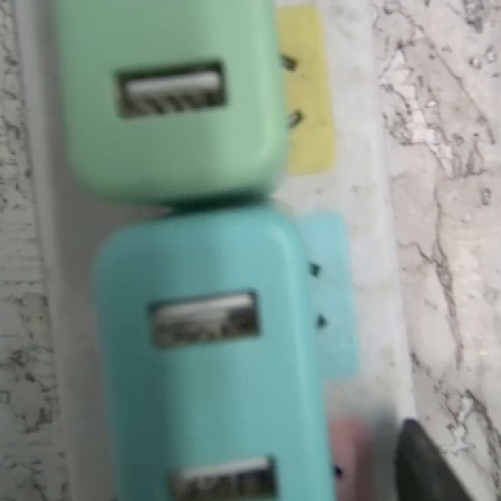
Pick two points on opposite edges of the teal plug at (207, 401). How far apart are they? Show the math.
True span ≈ 2.5 cm
Endpoints: (109, 411), (322, 391)
Apparent span = √((322 - 109)² + (411 - 391)²) = 214 px
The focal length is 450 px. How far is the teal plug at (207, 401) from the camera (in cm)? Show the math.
Distance from the camera = focal length · true span / apparent span = 450 · 2.5 / 214 = 5.3 cm
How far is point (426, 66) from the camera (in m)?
0.130
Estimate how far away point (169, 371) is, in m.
0.052
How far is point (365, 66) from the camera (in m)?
0.099
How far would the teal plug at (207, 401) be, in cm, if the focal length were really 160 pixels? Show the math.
Distance from the camera = focal length · true span / apparent span = 160 · 2.5 / 214 = 1.9 cm
